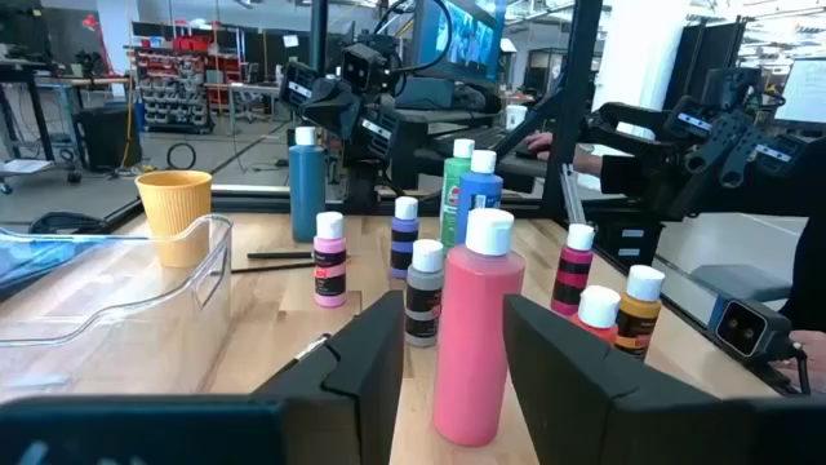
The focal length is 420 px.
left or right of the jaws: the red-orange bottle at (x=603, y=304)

Right

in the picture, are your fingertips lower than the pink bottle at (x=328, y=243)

Yes

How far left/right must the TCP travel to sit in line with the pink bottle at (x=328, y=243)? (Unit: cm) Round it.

Left by 10 centimetres

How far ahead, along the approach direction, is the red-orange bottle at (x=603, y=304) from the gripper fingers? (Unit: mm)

168 millimetres

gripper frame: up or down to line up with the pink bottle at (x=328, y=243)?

Down

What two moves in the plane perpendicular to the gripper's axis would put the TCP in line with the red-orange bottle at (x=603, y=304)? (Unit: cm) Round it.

Right by 12 centimetres, down by 9 centimetres

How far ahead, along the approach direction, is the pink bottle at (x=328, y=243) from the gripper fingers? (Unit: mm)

306 millimetres

